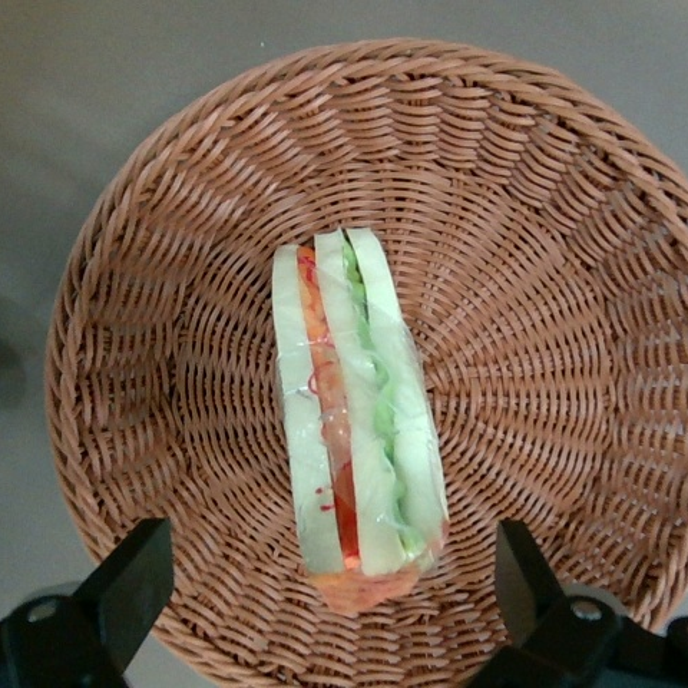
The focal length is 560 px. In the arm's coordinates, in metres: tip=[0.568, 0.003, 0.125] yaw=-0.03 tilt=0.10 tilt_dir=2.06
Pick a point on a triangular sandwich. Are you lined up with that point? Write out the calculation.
Triangular sandwich: pixel (354, 430)
Where the gripper would land: (338, 529)
Offset right in the picture: about 0.004 m
Offset up in the picture: about 0.025 m
Picture right, in the arm's axes = (cos(yaw), sin(yaw)) = (cos(-0.03), sin(-0.03)) = (1.000, -0.030)
Picture up, in the arm's axes = (-sin(yaw), cos(yaw)) = (0.030, 1.000)
Move = offset right * picture right + offset up * picture up = 0.004 * (1.000, -0.030) + 0.025 * (0.030, 1.000) = (0.005, 0.025) m
Target = tip + move = (0.568, 0.003) + (0.005, 0.025) = (0.573, 0.028) m
Distance to move = sqrt(0.005^2 + 0.025^2) = 0.025 m
Lined up (within 0.02 m)? 0.025 >= 0.02, so no
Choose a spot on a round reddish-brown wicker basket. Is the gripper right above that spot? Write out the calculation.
Round reddish-brown wicker basket: pixel (591, 287)
Where the gripper would land: (338, 529)
Offset right in the picture: about 0.108 m
Offset up in the picture: about 0.073 m
Picture right, in the arm's axes = (cos(yaw), sin(yaw)) = (cos(-0.03), sin(-0.03)) = (1.000, -0.030)
Picture up, in the arm's axes = (-sin(yaw), cos(yaw)) = (0.030, 1.000)
Move = offset right * picture right + offset up * picture up = 0.108 * (1.000, -0.030) + 0.073 * (0.030, 1.000) = (0.110, 0.070) m
Target = tip + move = (0.568, 0.003) + (0.110, 0.070) = (0.678, 0.073) m
Distance to move = sqrt(0.110^2 + 0.070^2) = 0.130 m
Lined up (within 0.02 m)? 0.130 >= 0.02, so no
